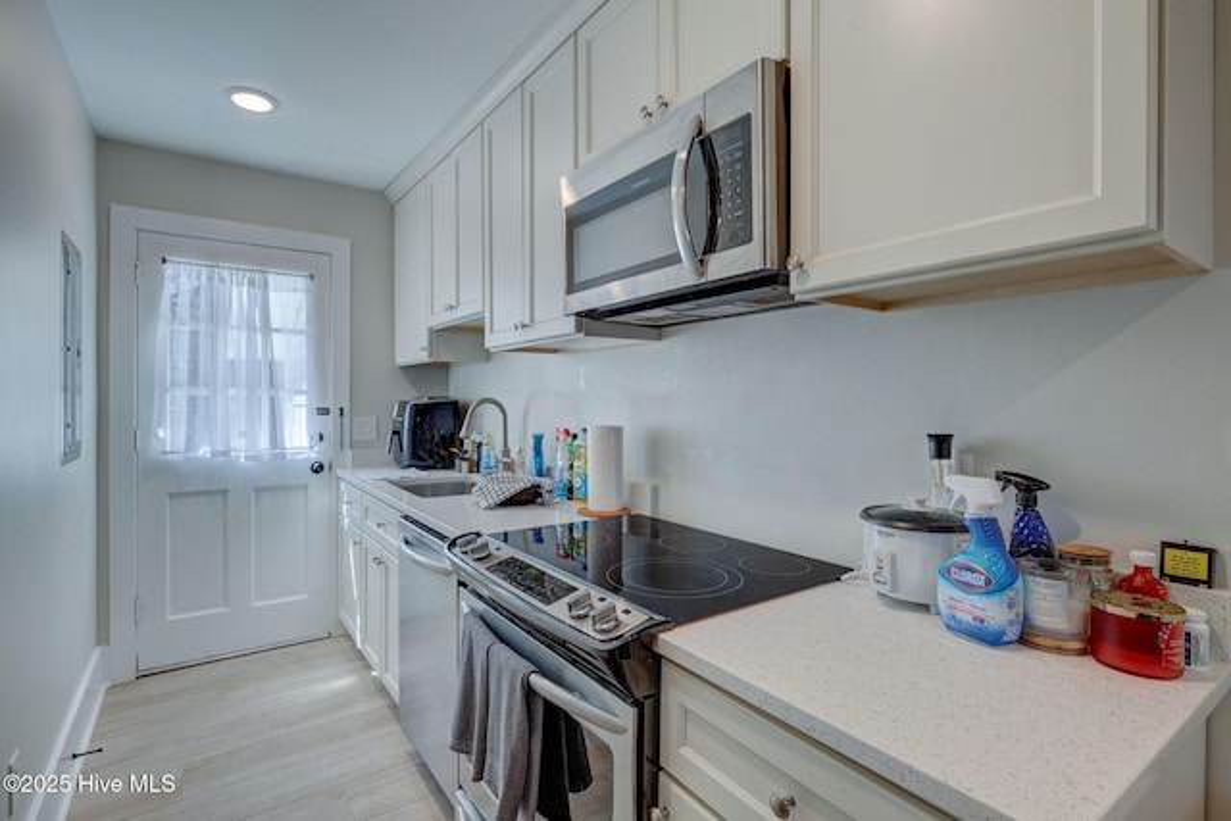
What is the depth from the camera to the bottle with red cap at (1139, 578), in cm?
86.6
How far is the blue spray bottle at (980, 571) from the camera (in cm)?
89.7
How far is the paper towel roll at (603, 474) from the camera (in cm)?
189.6
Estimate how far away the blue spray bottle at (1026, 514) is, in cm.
95.9
